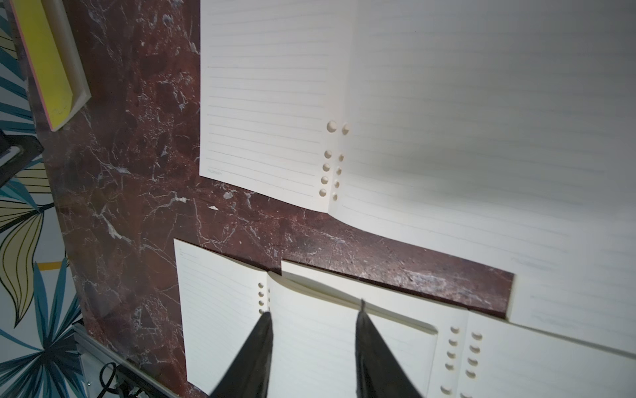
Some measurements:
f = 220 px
Are both of these false from the camera's view: 'the notebook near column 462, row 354 is right of the gripper' and 'the gripper is left of the notebook'?

No.

If a scanner read the photo column by column starting from the right, which would it reach first: the notebook or the page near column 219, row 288?

The notebook.

